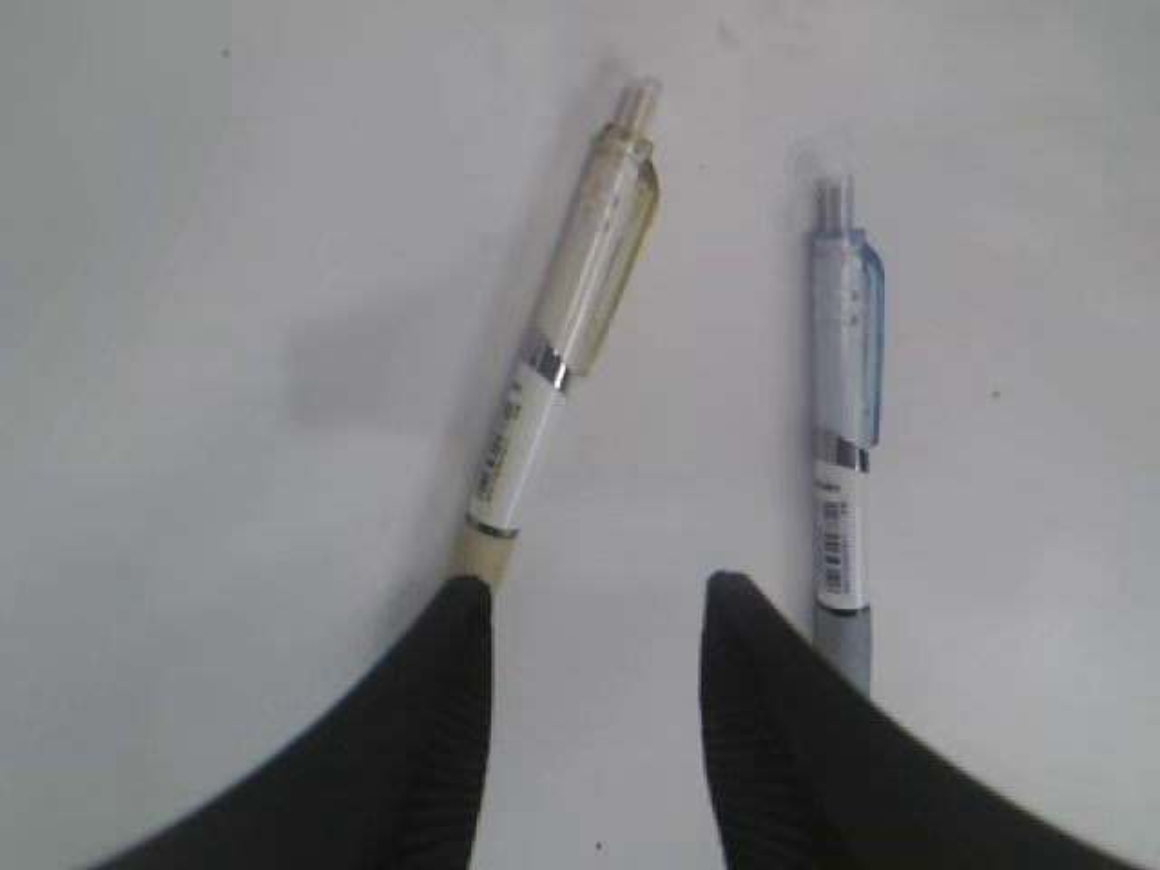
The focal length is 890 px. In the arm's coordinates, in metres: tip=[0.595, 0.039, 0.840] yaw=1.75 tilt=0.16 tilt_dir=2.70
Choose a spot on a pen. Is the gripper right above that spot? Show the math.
Pen: pixel (847, 276)
Going straight down, the gripper lands at: (560, 471)
Gap right in the image ≈ 0.059 m
Gap up in the image ≈ 0.042 m
Image right, in the arm's axes = (cos(yaw), sin(yaw)) = (cos(1.75), sin(1.75)) = (-0.178, 0.984)
Image up, in the arm's axes = (-sin(yaw), cos(yaw)) = (-0.984, -0.178)
Move = gap right * image right + gap up * image up = 0.059 * (-0.178, 0.984) + 0.042 * (-0.984, -0.178) = (-0.052, 0.051) m
Target = tip + move = (0.595, 0.039) + (-0.052, 0.051) = (0.543, 0.090) m
Distance to move = sqrt((-0.052)^2 + 0.051^2) = 0.073 m
Lined up (within 0.02 m)? 0.073 >= 0.02, so no
